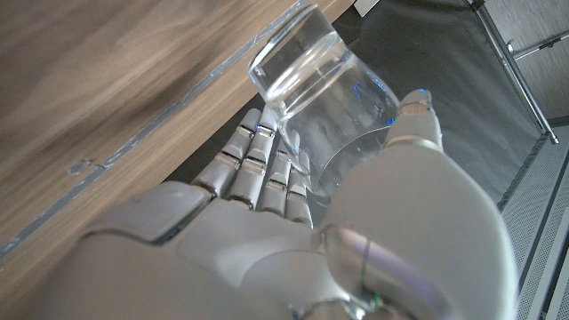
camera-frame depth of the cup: 11.6 cm.
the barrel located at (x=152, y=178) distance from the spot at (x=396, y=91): Not visible.
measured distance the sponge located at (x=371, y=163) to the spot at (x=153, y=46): Sponge not found.
